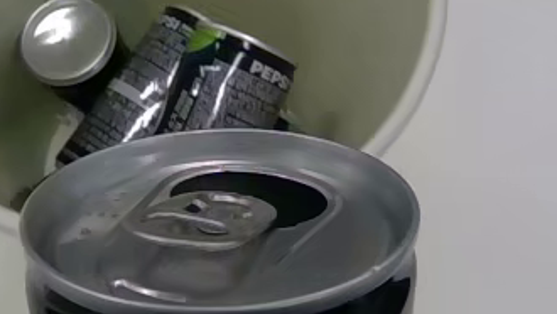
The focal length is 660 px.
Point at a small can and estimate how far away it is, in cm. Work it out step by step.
Pixel: (75, 48)
Endpoints: (32, 15), (113, 74)
Size in the image = √((113 − 32)² + (74 − 15)²) = 100 px
Real size ≈ 5.1 cm
Distance from the camera = focal length × real size / size in the image = 660 × 5.1 / 100 = 33.7 cm
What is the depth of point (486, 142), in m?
0.458
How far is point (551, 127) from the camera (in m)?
0.465
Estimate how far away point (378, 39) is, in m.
0.277
